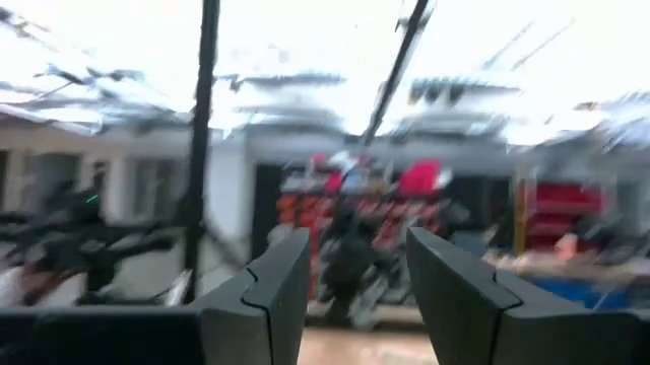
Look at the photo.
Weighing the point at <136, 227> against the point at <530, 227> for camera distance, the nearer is the point at <136, 227>.
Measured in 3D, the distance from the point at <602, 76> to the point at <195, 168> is 4.8 meters.
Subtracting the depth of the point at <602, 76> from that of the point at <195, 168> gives -3.0 meters.
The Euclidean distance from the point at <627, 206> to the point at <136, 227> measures 5.7 meters.
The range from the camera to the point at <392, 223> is 2.3 meters.
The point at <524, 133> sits 4.8 meters from the camera.
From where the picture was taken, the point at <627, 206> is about 4.3 meters away.
